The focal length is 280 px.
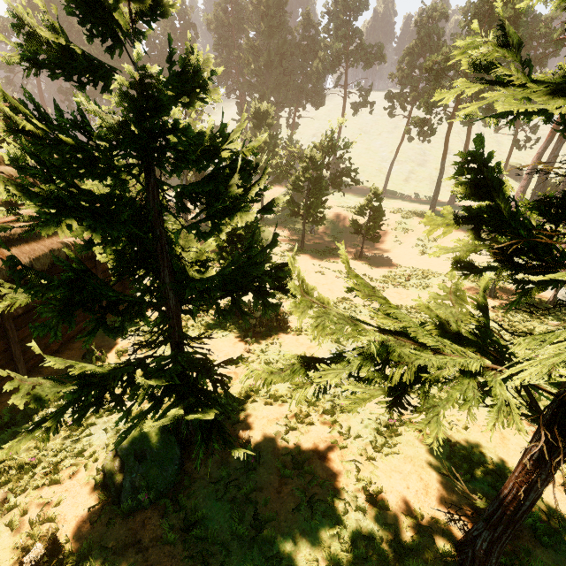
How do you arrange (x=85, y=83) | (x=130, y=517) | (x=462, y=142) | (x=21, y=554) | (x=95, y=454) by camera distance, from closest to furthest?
(x=85, y=83), (x=21, y=554), (x=130, y=517), (x=95, y=454), (x=462, y=142)

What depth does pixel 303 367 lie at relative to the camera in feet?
11.9

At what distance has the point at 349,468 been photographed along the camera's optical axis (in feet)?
20.1

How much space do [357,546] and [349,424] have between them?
2.43 meters

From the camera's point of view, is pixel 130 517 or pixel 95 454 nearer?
pixel 130 517

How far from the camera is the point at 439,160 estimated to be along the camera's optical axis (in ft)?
200

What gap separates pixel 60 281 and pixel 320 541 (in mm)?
6042

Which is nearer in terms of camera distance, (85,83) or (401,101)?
(85,83)

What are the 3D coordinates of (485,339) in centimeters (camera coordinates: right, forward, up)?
(361, 503, -100)

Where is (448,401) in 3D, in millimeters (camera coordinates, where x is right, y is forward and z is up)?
(1818, 3104, -1295)

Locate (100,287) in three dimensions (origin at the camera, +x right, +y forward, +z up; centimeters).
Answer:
(-279, 432, -7)

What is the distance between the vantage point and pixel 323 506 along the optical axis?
5469 millimetres

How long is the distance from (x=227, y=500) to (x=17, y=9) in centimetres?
776

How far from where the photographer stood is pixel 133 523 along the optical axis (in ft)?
17.0

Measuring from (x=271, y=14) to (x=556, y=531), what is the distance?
2314 inches

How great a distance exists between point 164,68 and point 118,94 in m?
63.8

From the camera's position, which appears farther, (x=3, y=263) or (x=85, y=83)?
(x=85, y=83)

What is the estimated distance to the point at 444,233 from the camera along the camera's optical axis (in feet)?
15.2

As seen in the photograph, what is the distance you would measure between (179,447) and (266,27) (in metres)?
55.7

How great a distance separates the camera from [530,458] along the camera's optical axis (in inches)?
147

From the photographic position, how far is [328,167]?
98.7 feet

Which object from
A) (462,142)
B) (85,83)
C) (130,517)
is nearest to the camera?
(85,83)

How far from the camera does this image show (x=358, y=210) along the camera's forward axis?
24297 mm
